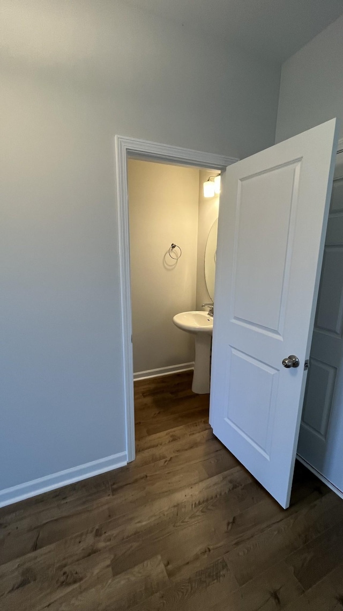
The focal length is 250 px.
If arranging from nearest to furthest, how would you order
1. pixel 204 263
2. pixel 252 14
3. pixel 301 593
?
pixel 301 593 → pixel 252 14 → pixel 204 263

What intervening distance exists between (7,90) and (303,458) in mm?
2673

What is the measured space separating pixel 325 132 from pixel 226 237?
2.38ft

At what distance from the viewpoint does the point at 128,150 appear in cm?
135

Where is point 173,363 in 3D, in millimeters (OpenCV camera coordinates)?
(23, 695, 3010)

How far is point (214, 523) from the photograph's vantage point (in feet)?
4.42

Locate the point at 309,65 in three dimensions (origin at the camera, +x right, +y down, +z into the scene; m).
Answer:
(0.82, -1.41, 1.47)

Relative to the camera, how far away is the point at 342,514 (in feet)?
4.61

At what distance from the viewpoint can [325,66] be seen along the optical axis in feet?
4.61

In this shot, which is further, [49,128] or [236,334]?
[236,334]

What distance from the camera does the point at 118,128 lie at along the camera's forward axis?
1310 mm

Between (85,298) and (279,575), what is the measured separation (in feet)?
5.30

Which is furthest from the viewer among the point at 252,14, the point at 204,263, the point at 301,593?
the point at 204,263

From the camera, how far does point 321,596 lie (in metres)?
1.07

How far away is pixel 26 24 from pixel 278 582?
8.83ft

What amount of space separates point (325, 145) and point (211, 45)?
39.3 inches

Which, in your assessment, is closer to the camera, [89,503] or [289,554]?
[289,554]

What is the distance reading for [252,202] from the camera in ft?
4.68

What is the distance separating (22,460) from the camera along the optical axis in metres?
1.44

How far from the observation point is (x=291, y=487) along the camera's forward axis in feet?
4.58

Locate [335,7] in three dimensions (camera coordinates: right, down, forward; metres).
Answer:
(0.83, -1.50, 1.26)

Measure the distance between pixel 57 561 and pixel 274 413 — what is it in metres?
1.30
